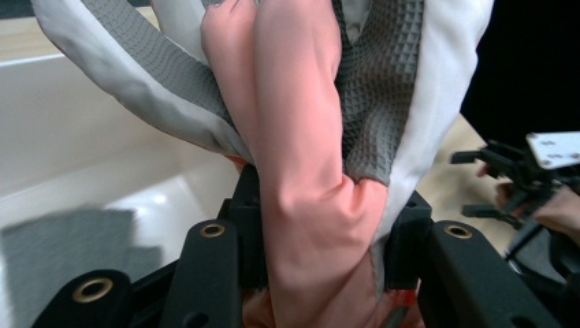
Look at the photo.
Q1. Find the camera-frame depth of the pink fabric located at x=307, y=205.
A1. 6.8 cm

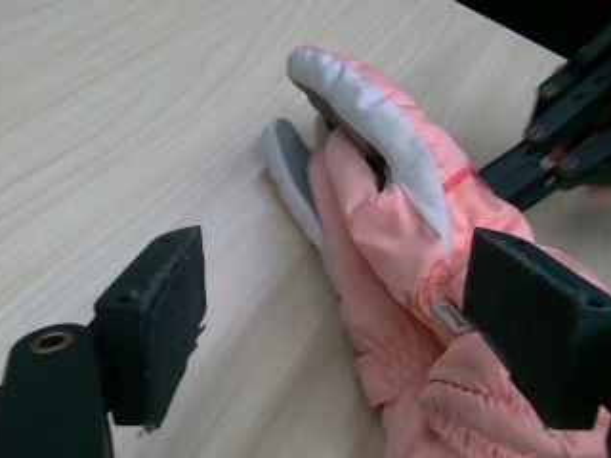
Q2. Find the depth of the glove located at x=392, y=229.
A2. 17.6 cm

